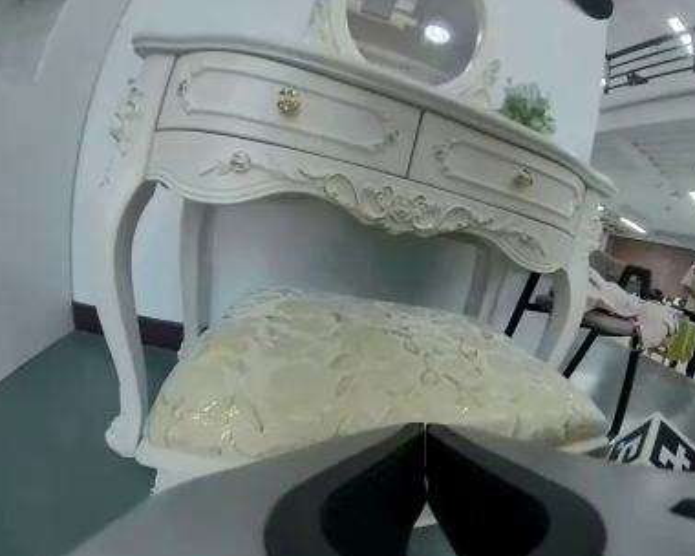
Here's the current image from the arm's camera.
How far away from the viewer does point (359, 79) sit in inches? about 15.0 inches
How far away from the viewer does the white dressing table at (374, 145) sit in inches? about 16.4 inches
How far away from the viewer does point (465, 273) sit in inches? about 36.6 inches
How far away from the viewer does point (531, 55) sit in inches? about 27.8 inches
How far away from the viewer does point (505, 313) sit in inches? about 34.2 inches
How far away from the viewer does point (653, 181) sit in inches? about 88.1 inches
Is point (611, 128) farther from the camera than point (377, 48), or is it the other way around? point (611, 128)
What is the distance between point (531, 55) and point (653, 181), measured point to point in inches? about 151.7 inches
